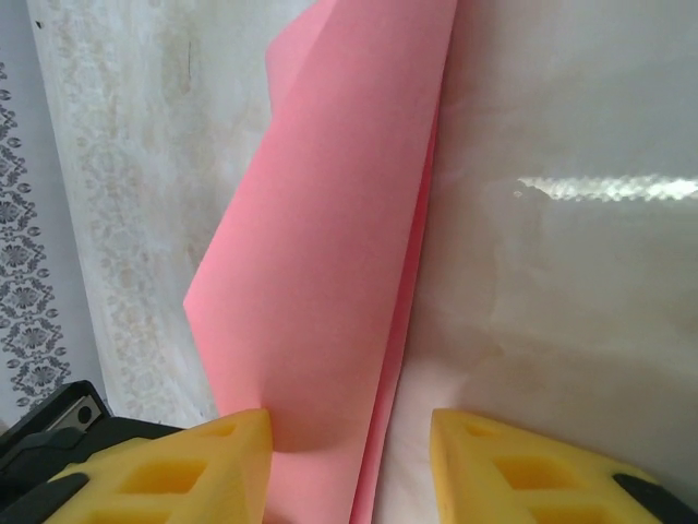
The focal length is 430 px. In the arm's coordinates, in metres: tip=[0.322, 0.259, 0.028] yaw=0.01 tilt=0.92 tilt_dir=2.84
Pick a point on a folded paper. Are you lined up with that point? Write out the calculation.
Folded paper: at (327, 273)
Spot straight below the gripper: (394, 408)
Error right in the picture: about -0.006 m
Error up in the picture: about 0.033 m
Picture right, in the arm's axes = (cos(yaw), sin(yaw)) = (cos(0.01), sin(0.01)) = (1.000, 0.010)
Picture up, in the arm's axes = (-sin(yaw), cos(yaw)) = (-0.010, 1.000)
Move = error right * picture right + error up * picture up = -0.006 * (1.000, 0.010) + 0.033 * (-0.010, 1.000) = (-0.006, 0.033) m
New position = tip + move = (0.322, 0.259) + (-0.006, 0.033) = (0.316, 0.292) m
Length of the move = sqrt((-0.006)^2 + 0.033^2) = 0.034 m
Lined up (within 0.02 m)? 0.034 >= 0.02, so no
